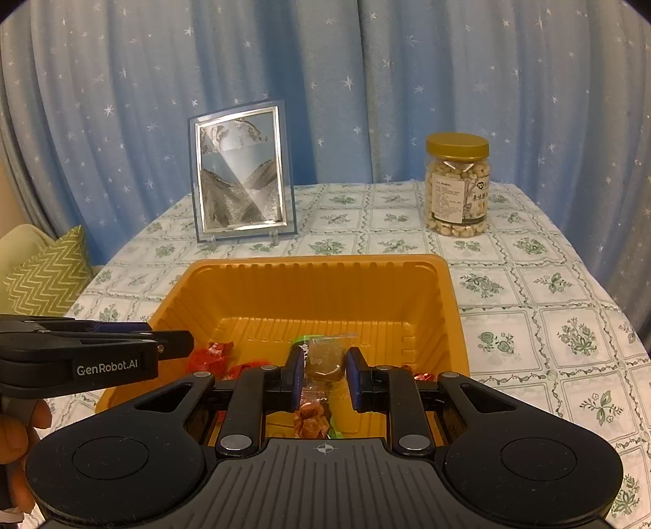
In this picture, how far from the camera is the spot at pixel [108, 114]? Measure in cm. 61.5
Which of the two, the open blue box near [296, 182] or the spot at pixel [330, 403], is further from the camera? open blue box not found
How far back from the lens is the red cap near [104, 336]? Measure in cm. red cap not found
Depth-wise, how much farther is the tray near [317, 293] than the spot at pixel [249, 396]? Measure in cm. 23.0
